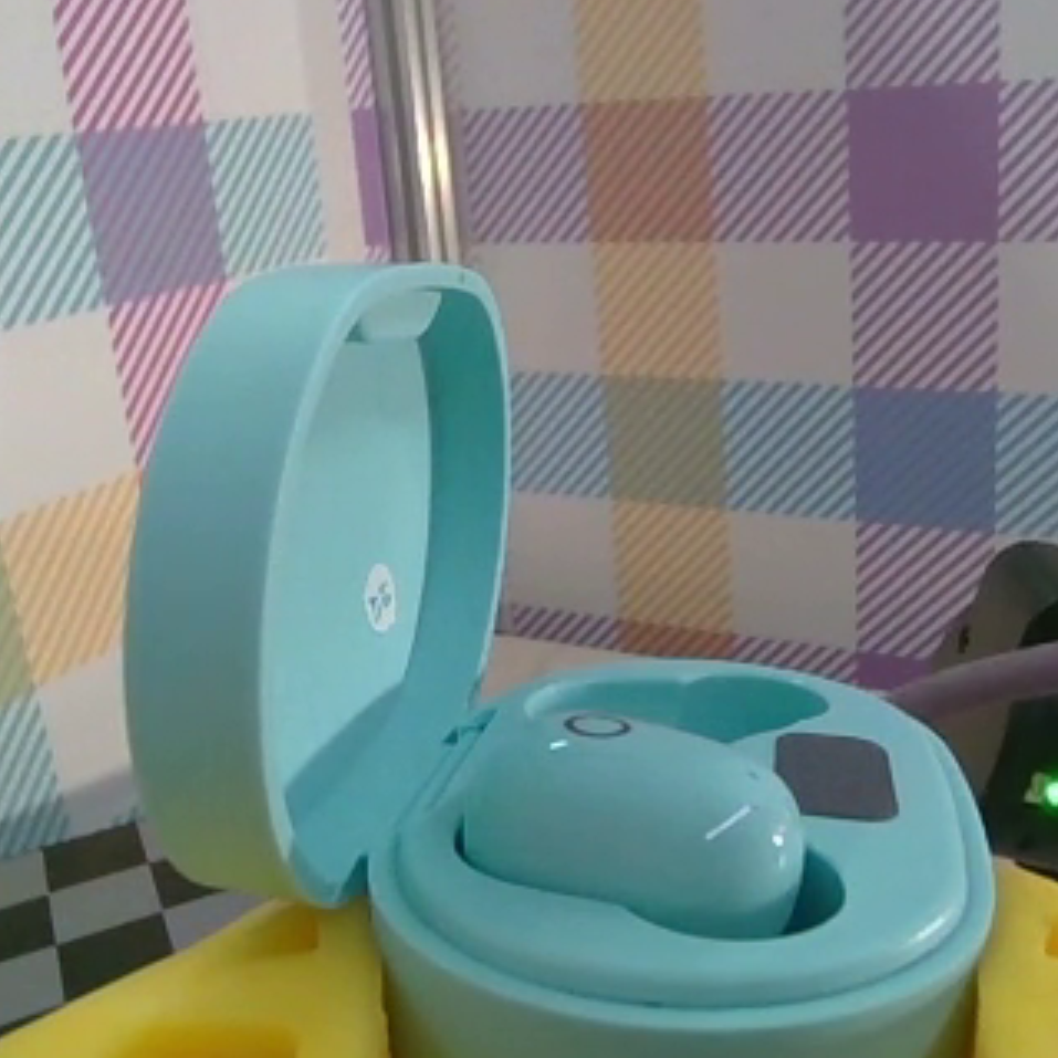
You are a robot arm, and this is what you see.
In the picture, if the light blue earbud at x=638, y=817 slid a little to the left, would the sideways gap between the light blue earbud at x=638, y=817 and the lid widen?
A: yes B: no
B: no
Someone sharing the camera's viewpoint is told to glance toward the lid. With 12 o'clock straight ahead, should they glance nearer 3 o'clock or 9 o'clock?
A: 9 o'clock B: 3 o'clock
A: 9 o'clock
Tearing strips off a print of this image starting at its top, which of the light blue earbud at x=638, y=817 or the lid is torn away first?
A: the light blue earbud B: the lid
B: the lid
